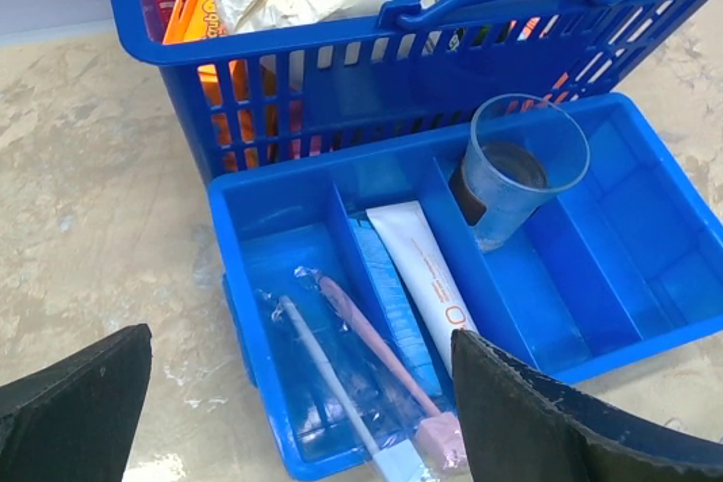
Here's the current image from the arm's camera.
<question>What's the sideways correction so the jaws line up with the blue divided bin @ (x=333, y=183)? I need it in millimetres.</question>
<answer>14 millimetres right</answer>
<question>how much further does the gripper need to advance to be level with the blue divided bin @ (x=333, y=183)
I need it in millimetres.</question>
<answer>215 millimetres</answer>
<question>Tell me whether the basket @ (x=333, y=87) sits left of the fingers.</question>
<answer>no</answer>
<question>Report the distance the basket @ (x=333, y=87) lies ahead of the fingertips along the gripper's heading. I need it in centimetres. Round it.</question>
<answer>21 centimetres</answer>
